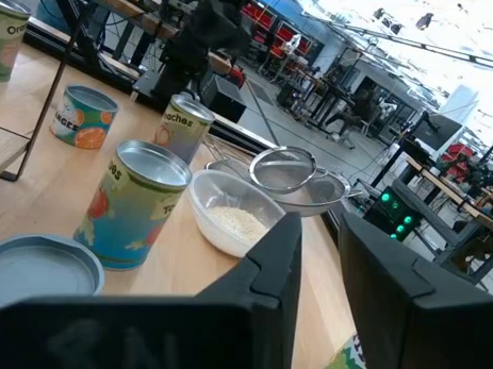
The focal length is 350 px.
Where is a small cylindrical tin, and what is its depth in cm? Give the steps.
Location: (148, 177)
Edges: (99, 187), (163, 224)
Apparent size = sqrt((163 - 99)^2 + (224 - 187)^2) = 74 px
Real size: about 5.8 cm
Depth = focal length * real size / apparent size = 350 * 5.8 / 74 = 27.4 cm
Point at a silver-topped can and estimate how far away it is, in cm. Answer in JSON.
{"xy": [36, 264], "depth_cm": 20.2}
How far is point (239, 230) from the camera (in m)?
0.454
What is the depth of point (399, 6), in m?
4.962
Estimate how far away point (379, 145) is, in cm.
511.1
